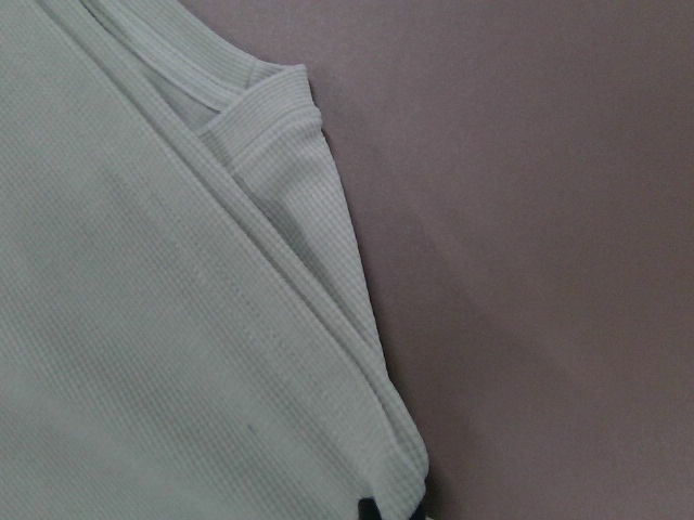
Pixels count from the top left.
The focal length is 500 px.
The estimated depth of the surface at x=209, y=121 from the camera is seven inches.
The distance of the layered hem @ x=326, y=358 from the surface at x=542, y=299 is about three inches.
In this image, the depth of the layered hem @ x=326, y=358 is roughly seven inches.
